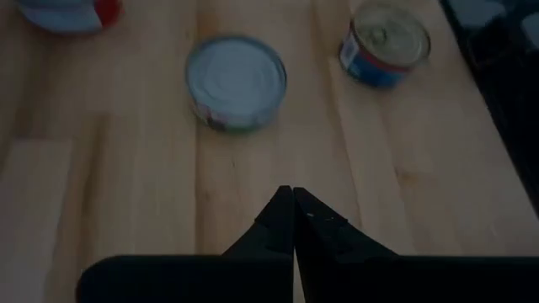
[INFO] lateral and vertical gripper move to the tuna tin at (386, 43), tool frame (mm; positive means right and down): (103, -67)
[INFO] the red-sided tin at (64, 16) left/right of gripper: left
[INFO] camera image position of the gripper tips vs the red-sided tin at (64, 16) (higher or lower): lower
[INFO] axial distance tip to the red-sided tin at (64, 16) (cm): 15.6
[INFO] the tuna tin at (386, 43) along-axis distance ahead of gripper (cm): 19.4
